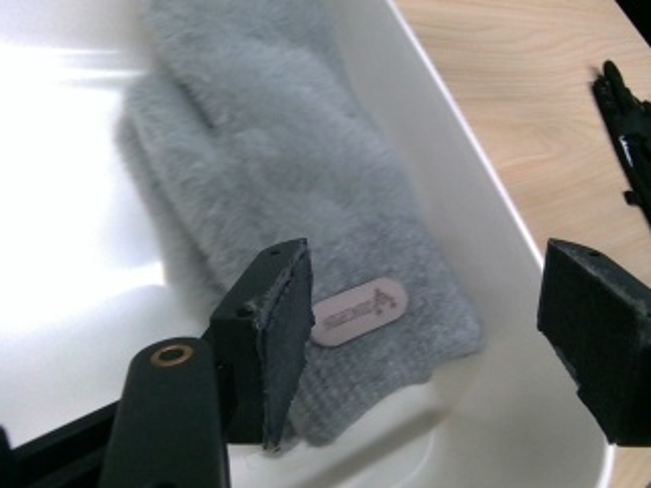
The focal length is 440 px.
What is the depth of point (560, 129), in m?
0.395
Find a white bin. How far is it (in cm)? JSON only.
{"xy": [487, 214], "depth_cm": 17.5}
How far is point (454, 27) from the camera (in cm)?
39.3
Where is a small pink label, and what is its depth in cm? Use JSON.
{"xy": [359, 310], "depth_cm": 15.5}
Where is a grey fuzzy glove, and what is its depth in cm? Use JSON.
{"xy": [293, 204], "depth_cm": 16.3}
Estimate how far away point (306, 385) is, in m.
0.142
